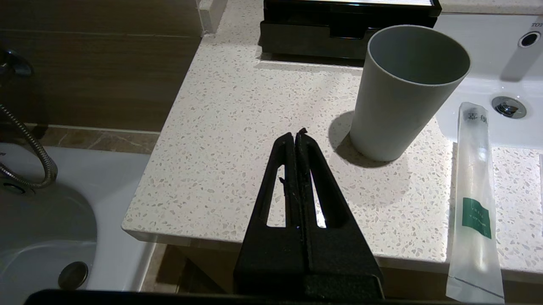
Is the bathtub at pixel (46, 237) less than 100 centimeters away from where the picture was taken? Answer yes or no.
Yes.
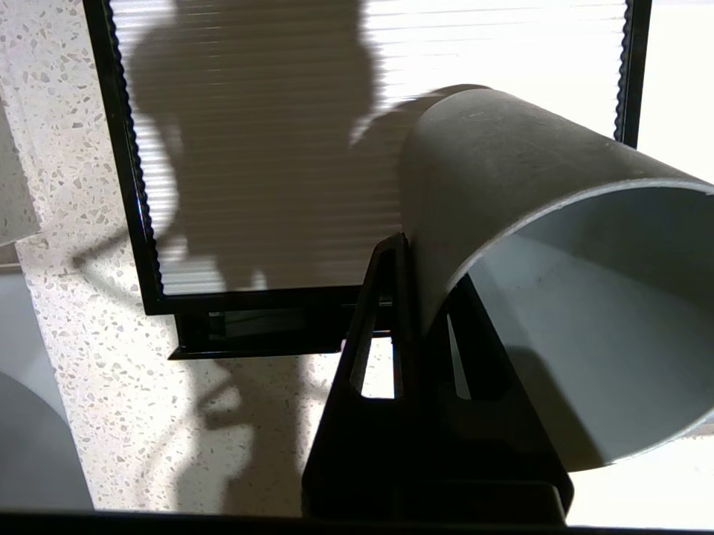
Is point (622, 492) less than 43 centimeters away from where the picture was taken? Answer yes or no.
Yes.
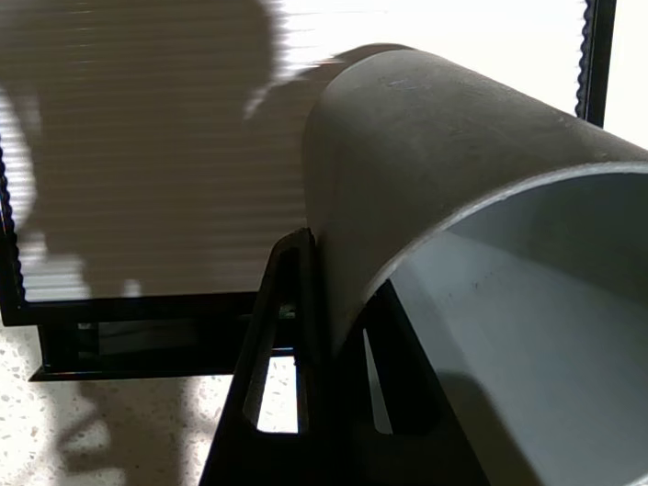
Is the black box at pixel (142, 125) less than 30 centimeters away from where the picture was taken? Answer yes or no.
Yes.
